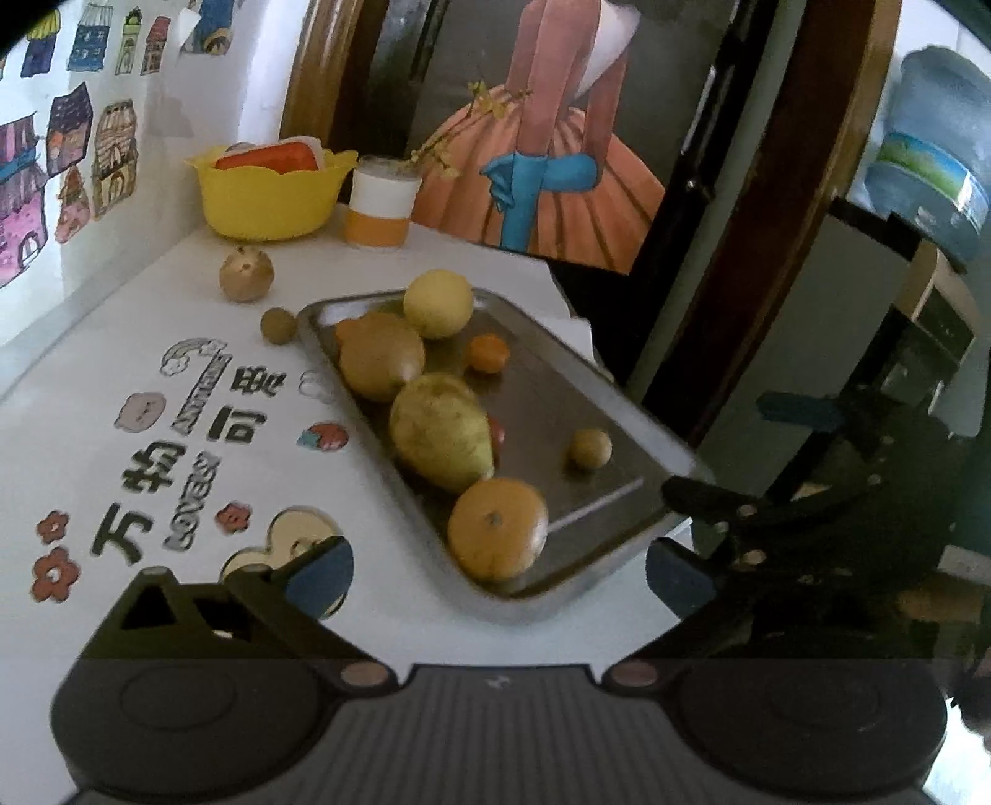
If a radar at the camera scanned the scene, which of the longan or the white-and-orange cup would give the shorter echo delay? the longan
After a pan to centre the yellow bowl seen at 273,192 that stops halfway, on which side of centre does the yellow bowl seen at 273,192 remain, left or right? left
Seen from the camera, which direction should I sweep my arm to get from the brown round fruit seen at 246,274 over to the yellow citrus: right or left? right
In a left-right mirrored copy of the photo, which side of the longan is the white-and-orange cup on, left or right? right
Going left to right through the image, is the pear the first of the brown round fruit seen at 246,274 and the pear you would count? no
